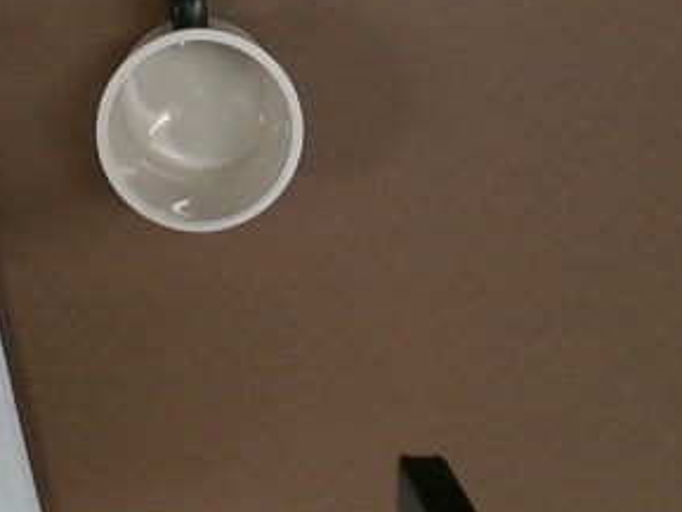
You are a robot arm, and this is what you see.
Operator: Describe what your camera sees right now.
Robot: You are looking down at a plain brown surface with an empty mug, white inside with a dark handle, near the upper left. A pale edge of something shows at the lower left, and a dark shape that is probably part of your gripper pokes in at the bottom. The rest of the surface is bare.
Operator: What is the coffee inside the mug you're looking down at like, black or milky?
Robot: Neither; the mug is empty.
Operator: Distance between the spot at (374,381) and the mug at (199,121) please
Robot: 19.2 cm.
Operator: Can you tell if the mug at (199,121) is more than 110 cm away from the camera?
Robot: No.
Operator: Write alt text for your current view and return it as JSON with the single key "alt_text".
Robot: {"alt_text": "Overhead view of a white-rimmed mug on a plain brown surface"}
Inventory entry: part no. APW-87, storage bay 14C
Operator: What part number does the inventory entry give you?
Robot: APW-87
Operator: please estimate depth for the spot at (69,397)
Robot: 54.2 cm.
